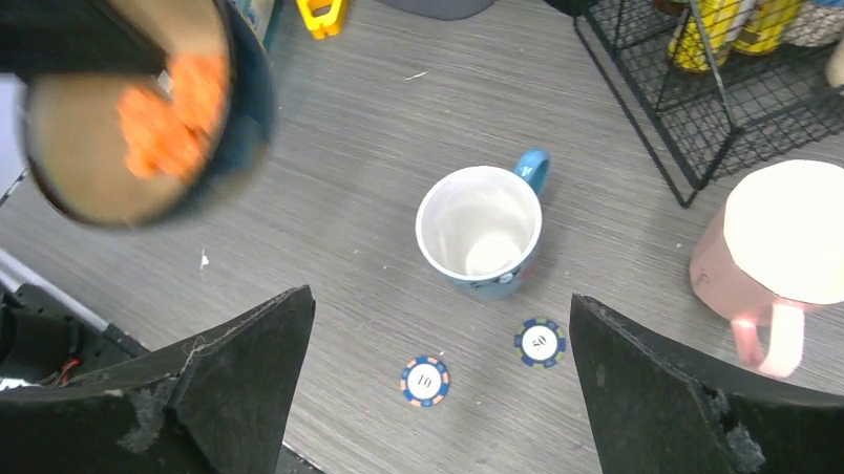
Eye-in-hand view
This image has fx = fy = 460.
Query: After turning this image a quarter turn clockwise, is the upturned pink cup @ (804, 236) above or below the blue mug @ (481, 225)?
Result: below
Query: If the gripper's lateral error is its position minus the upturned pink cup @ (804, 236)'s, with rightward positive in the camera view, is that error negative or positive?
Result: negative
